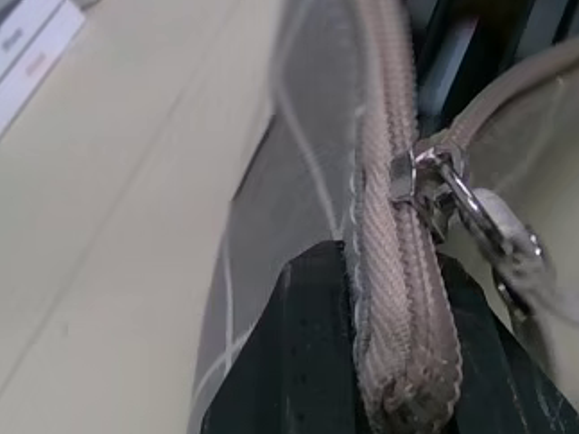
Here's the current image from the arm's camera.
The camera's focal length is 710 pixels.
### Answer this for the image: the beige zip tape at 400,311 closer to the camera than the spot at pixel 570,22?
Yes.

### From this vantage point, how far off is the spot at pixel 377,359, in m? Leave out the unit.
0.063

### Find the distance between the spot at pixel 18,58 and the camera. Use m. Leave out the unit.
0.572

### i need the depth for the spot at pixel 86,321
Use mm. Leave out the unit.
291

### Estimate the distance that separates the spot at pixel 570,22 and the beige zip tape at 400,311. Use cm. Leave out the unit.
9.2

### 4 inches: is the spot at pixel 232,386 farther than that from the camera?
No.

